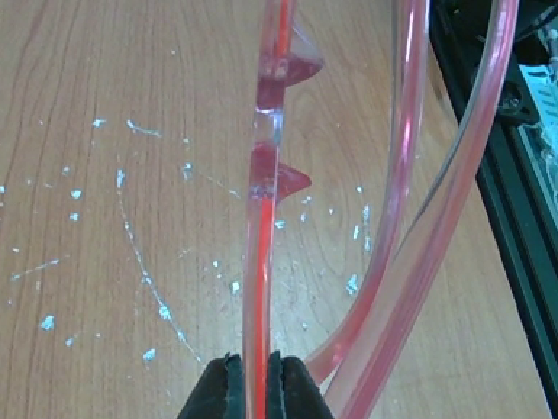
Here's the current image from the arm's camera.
Query: I'm wondering how far pixel (522, 406) is from pixel (151, 254). In cm, please. Just the number.
Result: 23.4
Query: Tell me if pixel (474, 257) is nearer to the camera than 85 cm.
Result: yes
Query: what depth is pixel (334, 81) at
In cm, please. Just the number.
Result: 39.9
Query: What is the depth value of pixel (196, 121) in cm? Just the number.
Result: 32.7
Query: In this picture, how far from the camera is pixel (229, 23) in cm? Just the number.
Result: 37.7
